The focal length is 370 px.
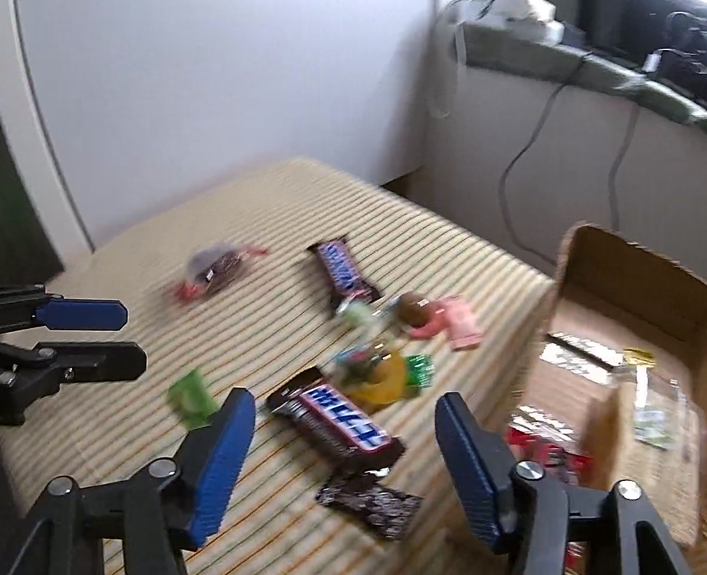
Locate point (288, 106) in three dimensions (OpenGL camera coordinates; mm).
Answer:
(-87, 251, -457)

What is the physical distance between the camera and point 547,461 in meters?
0.140

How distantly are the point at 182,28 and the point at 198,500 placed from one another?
43.3 cm

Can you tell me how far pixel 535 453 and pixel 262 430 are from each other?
0.151m

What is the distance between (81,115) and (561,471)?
48.3 centimetres

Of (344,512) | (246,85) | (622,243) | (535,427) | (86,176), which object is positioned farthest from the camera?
(246,85)

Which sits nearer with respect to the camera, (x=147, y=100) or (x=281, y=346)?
(x=281, y=346)

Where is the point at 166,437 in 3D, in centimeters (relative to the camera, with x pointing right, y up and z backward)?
(-11.5, -9.2, -19.1)

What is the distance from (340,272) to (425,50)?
1.728ft

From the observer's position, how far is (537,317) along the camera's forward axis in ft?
0.879

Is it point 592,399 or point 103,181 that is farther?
point 103,181

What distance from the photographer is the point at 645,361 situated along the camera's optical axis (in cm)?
21.0

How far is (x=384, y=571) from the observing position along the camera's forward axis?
14.1 centimetres

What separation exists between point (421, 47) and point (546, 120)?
0.835 feet

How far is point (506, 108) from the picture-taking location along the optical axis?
1.701 feet

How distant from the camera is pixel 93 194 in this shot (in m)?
0.328

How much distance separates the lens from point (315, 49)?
43.0 cm

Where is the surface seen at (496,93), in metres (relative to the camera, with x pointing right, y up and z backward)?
(0.239, 0.325, -0.520)

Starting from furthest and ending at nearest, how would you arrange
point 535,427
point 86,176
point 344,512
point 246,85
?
point 246,85, point 86,176, point 535,427, point 344,512

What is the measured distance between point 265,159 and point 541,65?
1.470ft

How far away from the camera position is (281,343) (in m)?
0.252

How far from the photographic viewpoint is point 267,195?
0.400 m

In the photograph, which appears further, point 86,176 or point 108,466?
point 86,176
